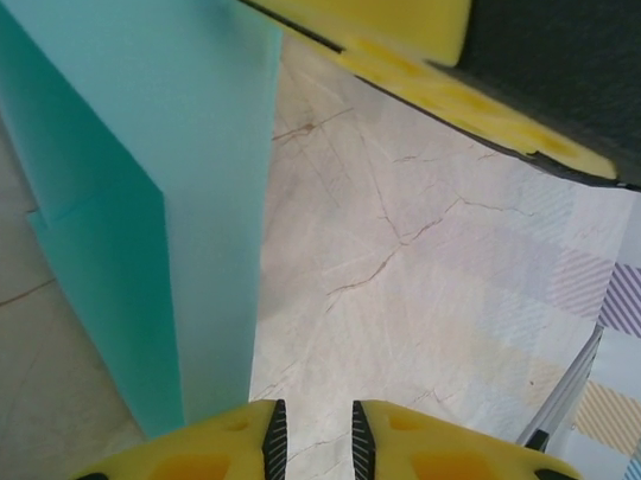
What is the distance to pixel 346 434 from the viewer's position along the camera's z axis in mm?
151

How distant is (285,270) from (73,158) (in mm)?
52

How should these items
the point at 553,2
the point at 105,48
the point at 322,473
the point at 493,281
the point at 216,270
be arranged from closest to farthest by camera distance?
the point at 553,2, the point at 105,48, the point at 216,270, the point at 322,473, the point at 493,281

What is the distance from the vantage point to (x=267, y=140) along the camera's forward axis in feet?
0.30

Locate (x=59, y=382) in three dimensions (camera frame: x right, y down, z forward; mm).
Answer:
(-41, 23, 73)

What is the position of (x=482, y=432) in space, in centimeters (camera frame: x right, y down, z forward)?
(9.9, 11.8, 28.3)

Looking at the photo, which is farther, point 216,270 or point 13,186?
point 216,270

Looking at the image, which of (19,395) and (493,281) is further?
(493,281)

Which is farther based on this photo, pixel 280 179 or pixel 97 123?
pixel 280 179

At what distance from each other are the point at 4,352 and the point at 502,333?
240mm

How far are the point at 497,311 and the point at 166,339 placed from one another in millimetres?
190

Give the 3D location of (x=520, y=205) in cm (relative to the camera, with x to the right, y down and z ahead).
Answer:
(9.2, -1.6, 21.4)

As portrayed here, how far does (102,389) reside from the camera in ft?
0.26

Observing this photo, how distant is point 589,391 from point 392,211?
645 mm

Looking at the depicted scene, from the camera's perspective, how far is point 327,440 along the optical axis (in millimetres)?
142

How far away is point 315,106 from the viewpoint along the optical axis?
0.10 m

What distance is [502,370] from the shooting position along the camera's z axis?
27.8 centimetres

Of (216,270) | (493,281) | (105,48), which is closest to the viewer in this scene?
(105,48)

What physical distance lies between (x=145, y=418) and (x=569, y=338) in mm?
423

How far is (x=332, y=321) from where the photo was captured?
0.412 ft

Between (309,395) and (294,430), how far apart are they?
0.42 inches

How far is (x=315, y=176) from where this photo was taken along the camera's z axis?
0.341 feet

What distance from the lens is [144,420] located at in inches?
3.43
